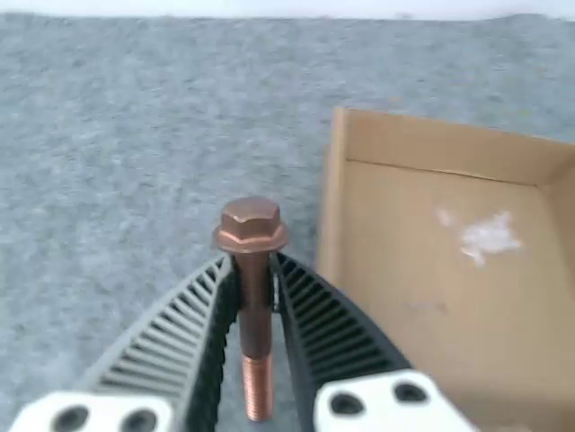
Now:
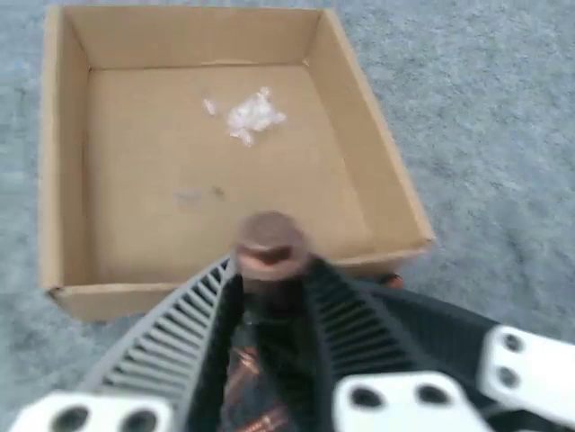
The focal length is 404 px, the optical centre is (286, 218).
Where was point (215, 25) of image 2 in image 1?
[472, 143]
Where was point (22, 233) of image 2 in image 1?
hidden
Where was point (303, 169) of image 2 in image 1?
[533, 307]
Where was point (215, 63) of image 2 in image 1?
[453, 172]
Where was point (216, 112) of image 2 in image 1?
[449, 223]
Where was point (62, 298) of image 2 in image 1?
hidden
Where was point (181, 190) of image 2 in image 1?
[410, 298]
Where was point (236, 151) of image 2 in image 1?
[466, 270]
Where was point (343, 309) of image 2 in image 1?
on the gripper
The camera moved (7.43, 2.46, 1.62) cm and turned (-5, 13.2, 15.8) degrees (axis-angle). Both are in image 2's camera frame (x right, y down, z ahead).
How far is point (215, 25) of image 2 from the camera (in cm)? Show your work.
Same point in image 1: (472, 143)
Lens distortion: small
Corrected for the turn = (472, 143) rotated by (5, -13.2, -15.8) degrees = (342, 79)
Shift in x = 342 - 215 = 127 px
Pixels from centre = 342 - 286 = 56 px
Depth = (focal length × move right - pixels from centre × move ahead) / shift = (404 × 7.43 - 56 × 1.62) / 127 = (3001.72 - 90.72) / 127 = 2911 / 127 = 22.9 cm
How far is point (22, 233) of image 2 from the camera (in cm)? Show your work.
Same point in image 1: hidden, so can't triangulate
Estimated depth ≈ 18.5 cm
